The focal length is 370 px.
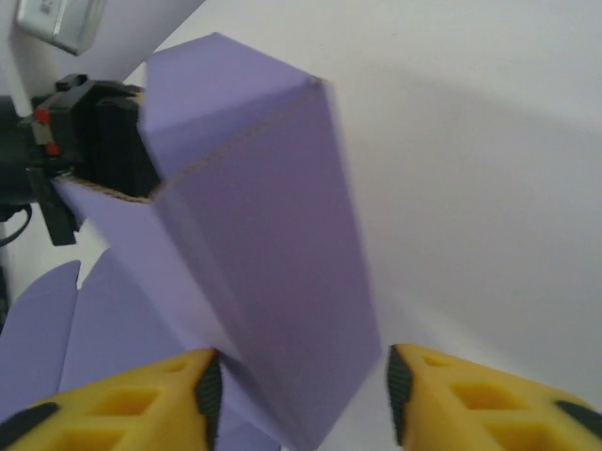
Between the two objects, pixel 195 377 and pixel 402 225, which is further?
pixel 402 225

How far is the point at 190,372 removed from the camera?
0.076 m

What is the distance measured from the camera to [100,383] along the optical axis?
0.072m

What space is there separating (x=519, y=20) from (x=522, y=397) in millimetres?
334

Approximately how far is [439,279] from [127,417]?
0.675 ft

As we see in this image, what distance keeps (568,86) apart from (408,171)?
12.0 cm

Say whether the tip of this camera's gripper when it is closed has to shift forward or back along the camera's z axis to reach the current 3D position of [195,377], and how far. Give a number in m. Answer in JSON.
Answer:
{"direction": "back", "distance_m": 0.019}

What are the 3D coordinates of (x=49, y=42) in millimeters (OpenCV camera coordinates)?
(-103, -74, 147)

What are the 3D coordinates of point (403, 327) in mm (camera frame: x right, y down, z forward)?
(62, 64, 227)

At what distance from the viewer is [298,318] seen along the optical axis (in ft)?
0.303

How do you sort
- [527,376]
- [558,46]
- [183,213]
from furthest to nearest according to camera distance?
[558,46], [527,376], [183,213]

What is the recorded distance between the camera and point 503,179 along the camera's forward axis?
9.52 inches

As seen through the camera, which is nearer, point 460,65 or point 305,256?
point 305,256

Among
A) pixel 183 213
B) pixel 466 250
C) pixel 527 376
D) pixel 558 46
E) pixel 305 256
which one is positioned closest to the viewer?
pixel 183 213

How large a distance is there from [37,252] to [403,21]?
0.503m

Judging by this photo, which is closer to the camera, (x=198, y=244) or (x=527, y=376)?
(x=198, y=244)

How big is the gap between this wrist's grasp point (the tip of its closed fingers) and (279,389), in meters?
0.012

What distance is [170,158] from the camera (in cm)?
7.8

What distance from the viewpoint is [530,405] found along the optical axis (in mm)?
62

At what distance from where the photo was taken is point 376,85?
0.335 m

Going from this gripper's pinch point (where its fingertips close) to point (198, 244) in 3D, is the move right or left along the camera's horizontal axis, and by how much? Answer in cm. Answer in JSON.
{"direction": "left", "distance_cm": 2.0}

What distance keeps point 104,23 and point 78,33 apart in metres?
0.485

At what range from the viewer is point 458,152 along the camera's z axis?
266mm

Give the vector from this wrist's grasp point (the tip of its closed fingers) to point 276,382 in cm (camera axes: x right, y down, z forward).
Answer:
(-0.8, 0.6, 0.2)

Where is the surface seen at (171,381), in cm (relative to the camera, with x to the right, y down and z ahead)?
(-2.6, 3.1, 7.2)

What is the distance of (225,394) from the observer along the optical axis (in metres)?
0.119

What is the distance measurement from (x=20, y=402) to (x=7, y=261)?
0.790ft
